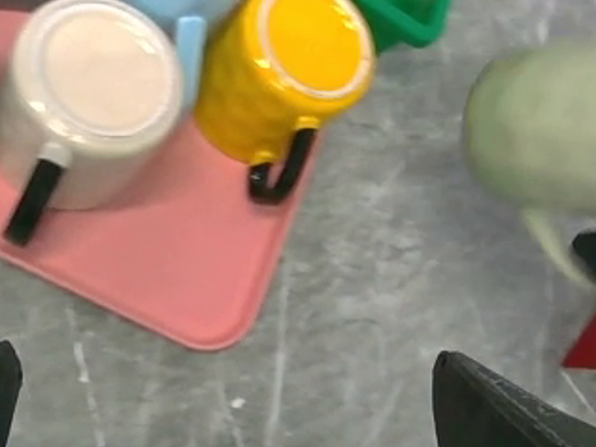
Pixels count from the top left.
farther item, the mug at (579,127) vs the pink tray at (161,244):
the pink tray
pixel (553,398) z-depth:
555 mm
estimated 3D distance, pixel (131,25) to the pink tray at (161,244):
128 mm
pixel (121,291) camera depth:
412 mm
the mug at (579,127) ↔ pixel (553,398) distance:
284 mm
